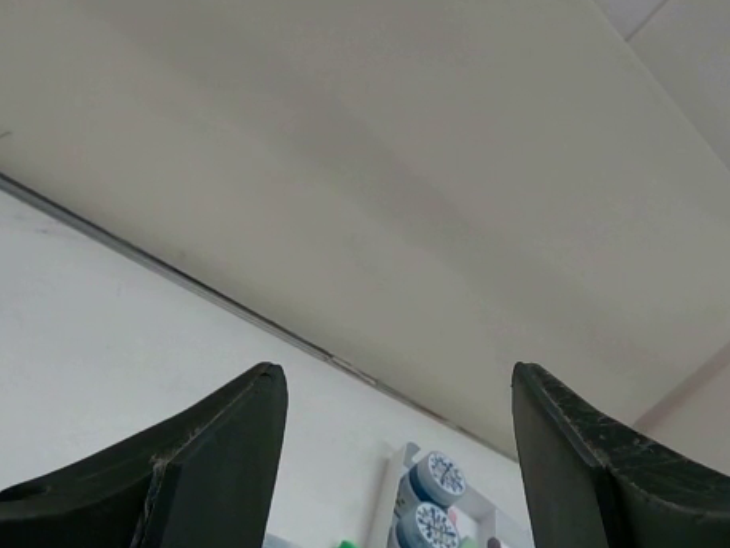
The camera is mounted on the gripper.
Input: From this vantage point, how far off is the point at (74,266)?
1. 446 mm
2. 1047 mm
3. 1605 mm
4. 683 mm
Output: 4
Input: From the point at (147,56), how far is the point at (413,247)?
1. 210 mm
2. 377 mm
Output: 2
Input: how far away is the point at (147,56) from the camera in this shot
1. 674 mm
2. 955 mm
Output: 1
Input: need distance the point at (131,477) to the point at (504,144)
1. 3428 mm
2. 1585 mm
3. 339 mm
4. 733 mm
Output: 4
Input: Would you say the point at (418,470) sits under 1400 mm away from the camera?
1. Yes
2. No
Output: 1
Input: Work out whether the point at (413,247) or the point at (131,477) is the more distant one.
1. the point at (131,477)
2. the point at (413,247)
Output: 2
Input: What's the distance between the point at (74,266) and the point at (171,521)?
1. 1029 mm
2. 429 mm
3. 664 mm
Output: 3
Input: Depth-wise, the point at (171,521) or the point at (504,144): which comes first?
1. the point at (504,144)
2. the point at (171,521)
Output: 2
